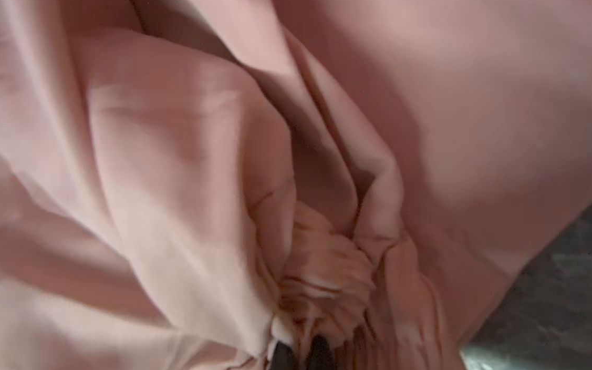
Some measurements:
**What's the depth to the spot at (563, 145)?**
10.5 centimetres

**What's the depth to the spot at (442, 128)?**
11.0 centimetres

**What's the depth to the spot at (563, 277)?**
11.1 centimetres

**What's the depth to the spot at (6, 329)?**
12.4 centimetres

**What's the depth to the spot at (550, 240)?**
11.1 centimetres

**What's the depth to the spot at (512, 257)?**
11.5 centimetres

